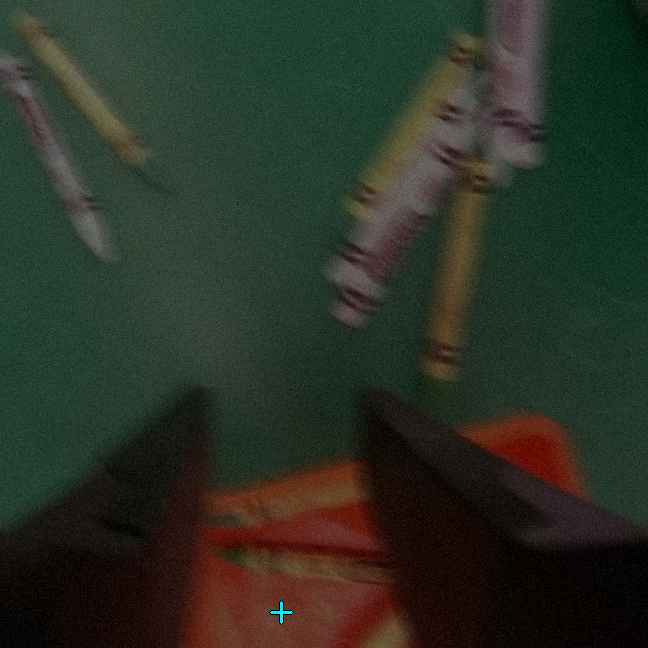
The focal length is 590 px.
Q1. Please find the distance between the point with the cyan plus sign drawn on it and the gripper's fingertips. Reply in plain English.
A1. The distance separating the point with the cyan plus sign drawn on it from the fingertips is 128 mm.

